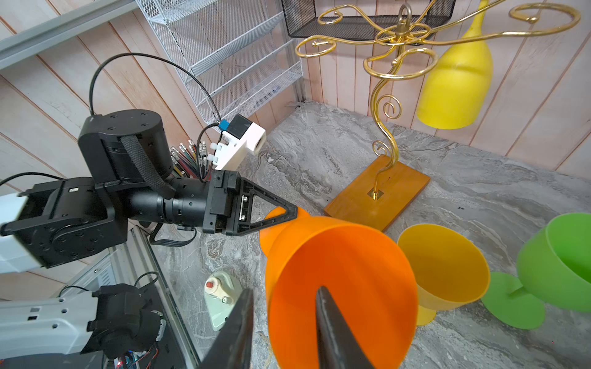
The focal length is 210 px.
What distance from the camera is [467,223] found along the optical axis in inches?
15.68

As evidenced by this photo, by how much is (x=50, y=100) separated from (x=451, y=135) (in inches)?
36.23

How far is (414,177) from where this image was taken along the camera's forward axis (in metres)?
0.47

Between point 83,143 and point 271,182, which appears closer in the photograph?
point 83,143

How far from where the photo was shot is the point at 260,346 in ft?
1.21

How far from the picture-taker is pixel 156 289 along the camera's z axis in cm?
47.6

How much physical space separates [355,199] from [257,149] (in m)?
0.29

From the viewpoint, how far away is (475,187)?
437 millimetres

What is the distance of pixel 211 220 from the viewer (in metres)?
0.22

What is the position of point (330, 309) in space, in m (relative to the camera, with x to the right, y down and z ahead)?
(0.018, 0.045, 0.078)

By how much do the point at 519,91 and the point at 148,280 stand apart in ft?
2.91

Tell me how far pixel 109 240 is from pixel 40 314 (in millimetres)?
175

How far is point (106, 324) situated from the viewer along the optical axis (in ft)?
0.98

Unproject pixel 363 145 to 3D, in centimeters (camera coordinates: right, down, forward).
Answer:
(23.2, -9.7, 59.3)

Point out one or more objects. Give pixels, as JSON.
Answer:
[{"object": "yellow glass", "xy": [453, 86]}, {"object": "amber glass", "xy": [444, 265]}]

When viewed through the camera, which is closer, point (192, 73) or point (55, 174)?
point (192, 73)

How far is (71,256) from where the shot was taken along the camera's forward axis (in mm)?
205
